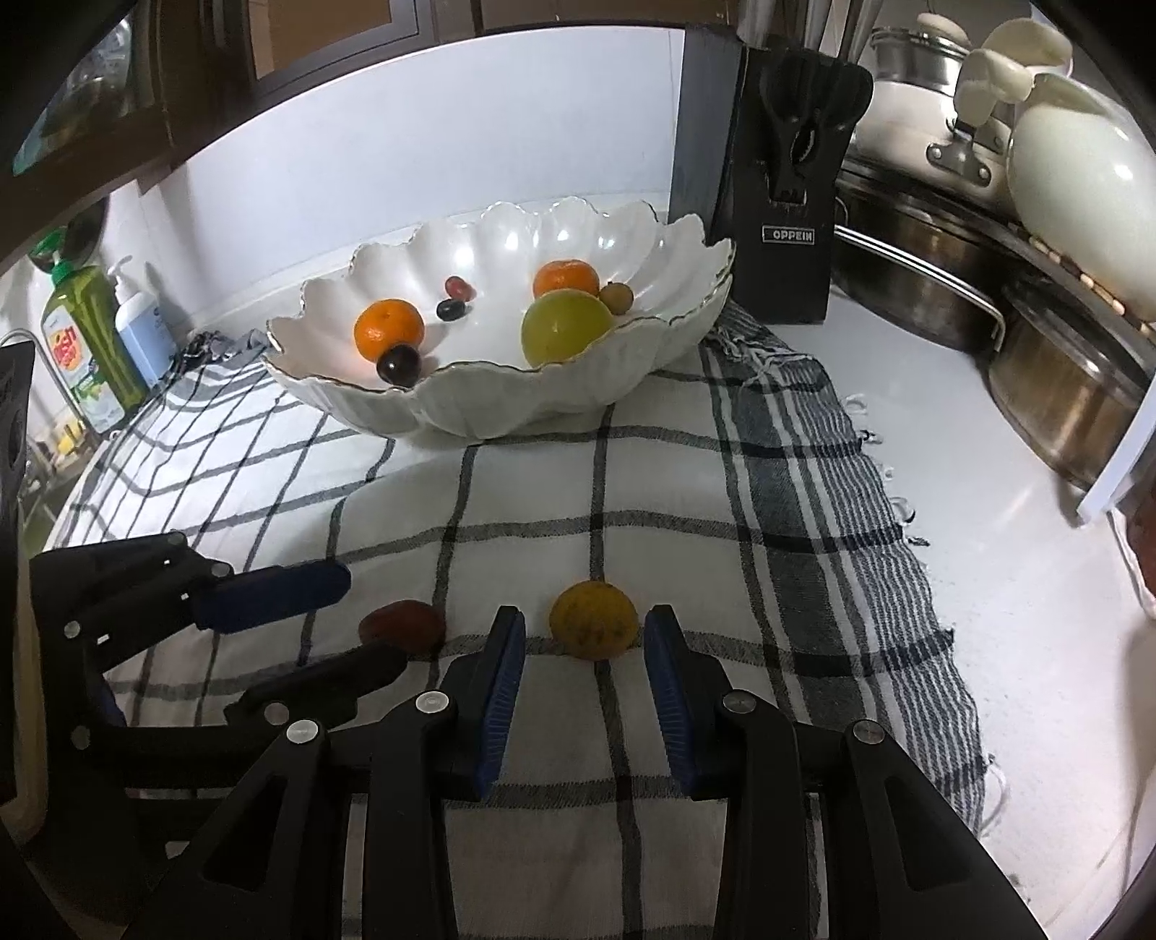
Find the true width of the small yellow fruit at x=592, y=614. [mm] 25mm or so.
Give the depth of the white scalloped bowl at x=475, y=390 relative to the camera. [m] 0.147m.
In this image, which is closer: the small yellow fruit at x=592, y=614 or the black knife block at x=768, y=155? Pretty sure it's the small yellow fruit.
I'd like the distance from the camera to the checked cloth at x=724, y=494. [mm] About 183mm.
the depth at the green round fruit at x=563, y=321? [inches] I'd say 7.9in.
